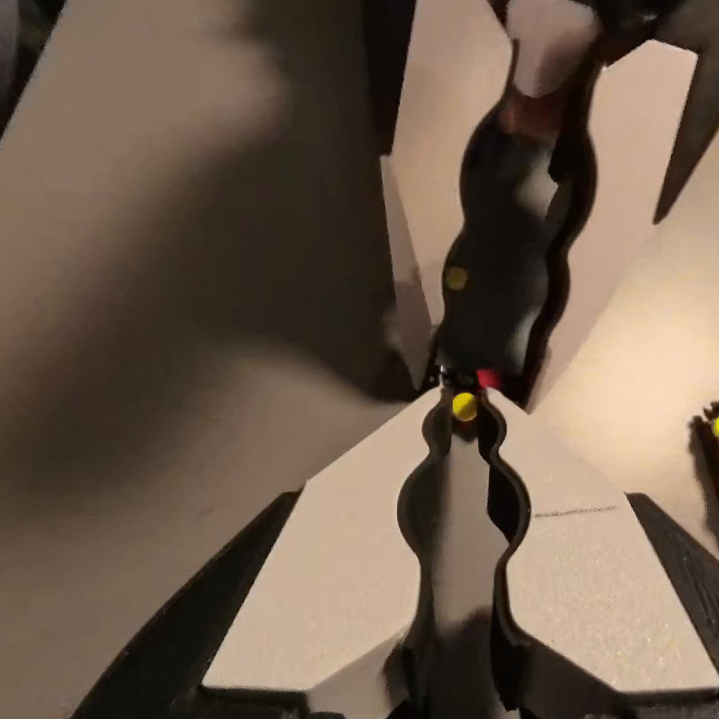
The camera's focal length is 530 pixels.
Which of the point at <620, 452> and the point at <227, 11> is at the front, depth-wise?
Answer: the point at <620, 452>
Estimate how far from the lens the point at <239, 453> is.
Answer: 158 millimetres
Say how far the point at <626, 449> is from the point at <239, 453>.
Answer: 120 millimetres
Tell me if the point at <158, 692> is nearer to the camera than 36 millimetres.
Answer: no
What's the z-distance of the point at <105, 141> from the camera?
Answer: 213 millimetres
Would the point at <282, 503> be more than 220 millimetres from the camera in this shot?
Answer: no
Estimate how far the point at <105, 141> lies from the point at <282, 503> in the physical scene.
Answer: 166 millimetres
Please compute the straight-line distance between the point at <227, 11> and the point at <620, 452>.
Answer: 231 millimetres
